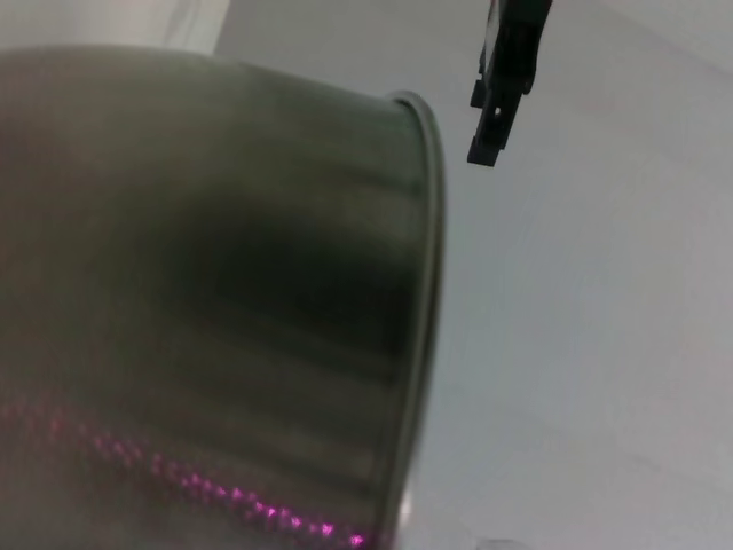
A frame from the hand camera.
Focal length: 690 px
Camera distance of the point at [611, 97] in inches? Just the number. 33.8
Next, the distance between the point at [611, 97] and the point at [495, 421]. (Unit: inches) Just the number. 16.5
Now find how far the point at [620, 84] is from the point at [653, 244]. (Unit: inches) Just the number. 8.0
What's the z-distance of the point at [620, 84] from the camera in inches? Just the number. 34.0
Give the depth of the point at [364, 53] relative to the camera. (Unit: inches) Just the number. 30.7
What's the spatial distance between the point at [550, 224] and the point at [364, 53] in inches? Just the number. 11.5
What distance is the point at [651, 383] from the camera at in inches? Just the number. 33.4
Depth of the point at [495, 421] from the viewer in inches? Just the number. 31.2
